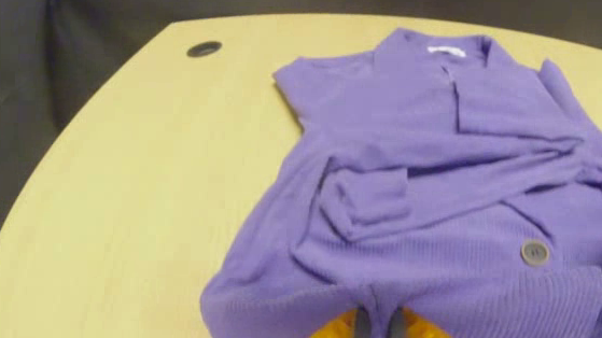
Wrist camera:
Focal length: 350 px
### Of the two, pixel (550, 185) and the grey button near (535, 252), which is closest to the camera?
The grey button near (535, 252)

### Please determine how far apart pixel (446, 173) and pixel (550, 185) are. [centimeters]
10.4 centimeters

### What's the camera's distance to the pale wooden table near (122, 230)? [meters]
0.283 meters

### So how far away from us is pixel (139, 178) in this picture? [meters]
0.329 meters

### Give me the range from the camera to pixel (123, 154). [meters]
0.360 meters

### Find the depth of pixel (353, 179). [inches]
10.8 inches

